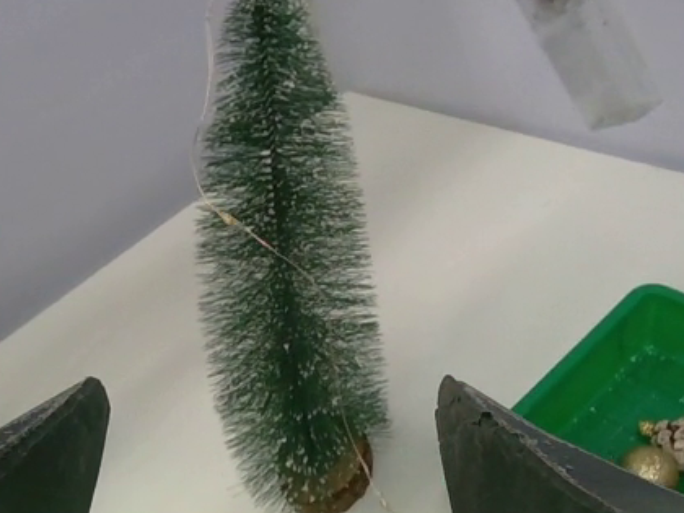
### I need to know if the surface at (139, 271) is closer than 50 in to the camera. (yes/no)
Yes.

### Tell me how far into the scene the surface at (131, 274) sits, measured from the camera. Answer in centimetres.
~81.7 cm.

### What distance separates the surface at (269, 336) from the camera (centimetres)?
~40.6 cm.

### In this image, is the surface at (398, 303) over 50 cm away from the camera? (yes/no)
Yes.

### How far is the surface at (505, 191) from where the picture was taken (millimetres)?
~761 mm.

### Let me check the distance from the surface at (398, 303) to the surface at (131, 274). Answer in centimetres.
~36.8 cm.

